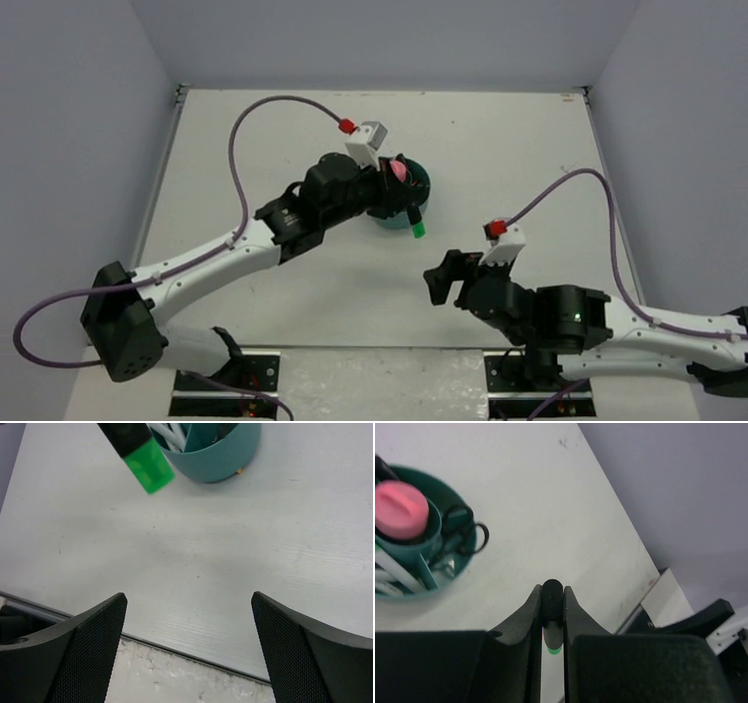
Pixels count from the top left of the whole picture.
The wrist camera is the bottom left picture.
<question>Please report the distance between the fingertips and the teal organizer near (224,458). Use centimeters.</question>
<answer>22.3</answer>
